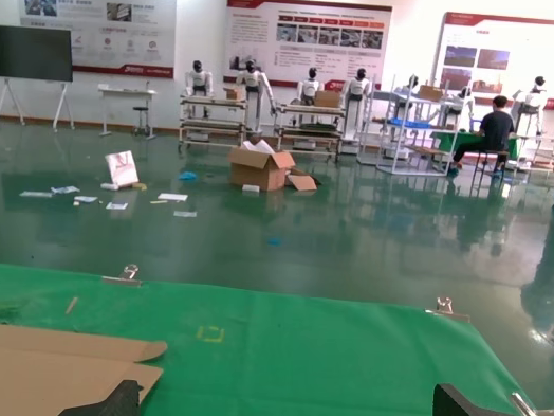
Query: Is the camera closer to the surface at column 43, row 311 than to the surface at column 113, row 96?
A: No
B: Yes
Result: B
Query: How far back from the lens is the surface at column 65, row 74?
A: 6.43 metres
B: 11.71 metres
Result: A
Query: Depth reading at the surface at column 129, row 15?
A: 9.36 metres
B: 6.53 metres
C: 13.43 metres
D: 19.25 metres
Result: B
